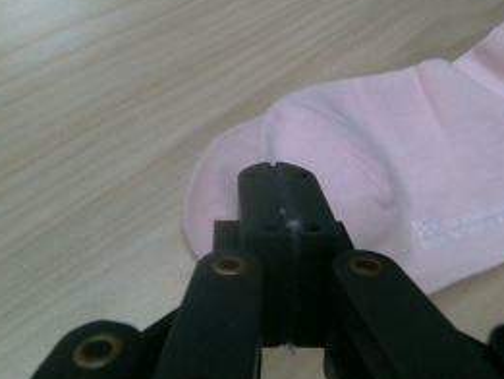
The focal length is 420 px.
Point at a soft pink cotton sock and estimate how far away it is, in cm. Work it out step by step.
Position in the image: (472, 155)
Opposite edges: (392, 72), (464, 275)
Size in pixels = √((464 − 392)² + (275 − 72)²) = 215 px
Real size ≈ 8.7 cm
Distance = focal length × real size ÷ size in pixels = 420 × 8.7 ÷ 215 = 17.0 cm
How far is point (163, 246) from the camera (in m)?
0.15
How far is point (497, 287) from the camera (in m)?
0.16
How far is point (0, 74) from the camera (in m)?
0.17
